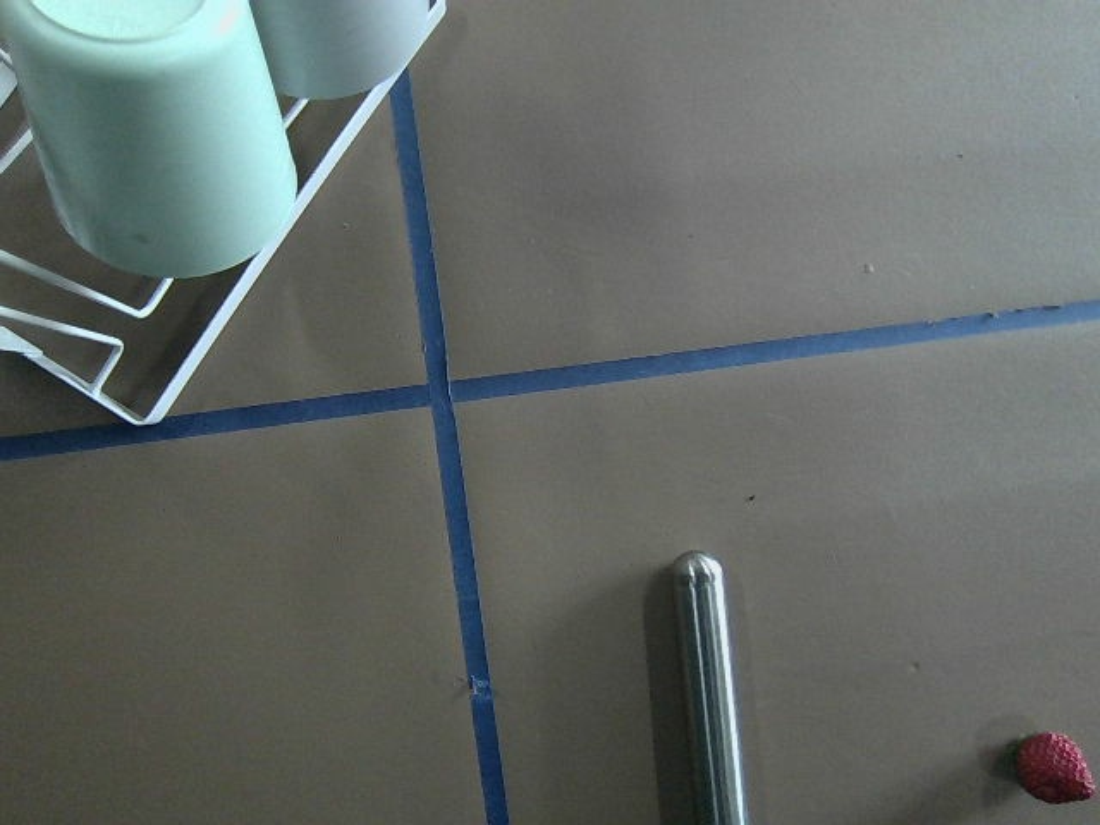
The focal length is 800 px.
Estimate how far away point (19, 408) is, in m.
0.334
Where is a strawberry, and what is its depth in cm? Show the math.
Location: (1052, 772)
Edges: (1020, 782), (1083, 757)
Size in the image = sqrt((1083 - 1020)^2 + (782 - 757)^2) = 68 px
Actual size: about 3.0 cm
Distance from the camera = focal length * actual size / size in the image = 800 * 3.0 / 68 = 35.3 cm
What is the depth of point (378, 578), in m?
0.351
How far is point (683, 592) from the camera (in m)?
0.353
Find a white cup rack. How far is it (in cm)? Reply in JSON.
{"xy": [28, 267], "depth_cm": 25.7}
